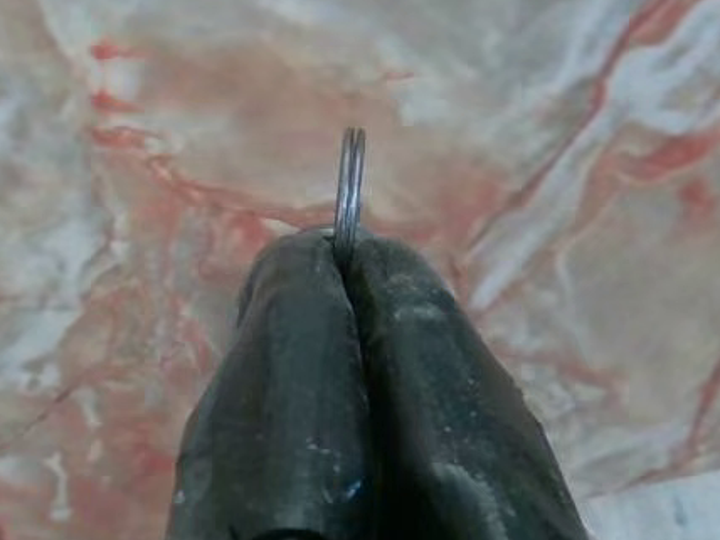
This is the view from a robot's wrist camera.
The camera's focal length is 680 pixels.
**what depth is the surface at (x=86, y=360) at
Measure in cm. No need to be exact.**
around 37 centimeters

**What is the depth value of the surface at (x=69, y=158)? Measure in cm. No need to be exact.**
around 30 centimeters

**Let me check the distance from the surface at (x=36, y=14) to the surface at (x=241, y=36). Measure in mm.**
around 82 millimeters

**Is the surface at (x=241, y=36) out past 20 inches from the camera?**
no

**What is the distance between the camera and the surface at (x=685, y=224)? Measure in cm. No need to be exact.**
around 43 centimeters

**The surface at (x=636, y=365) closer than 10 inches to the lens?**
no

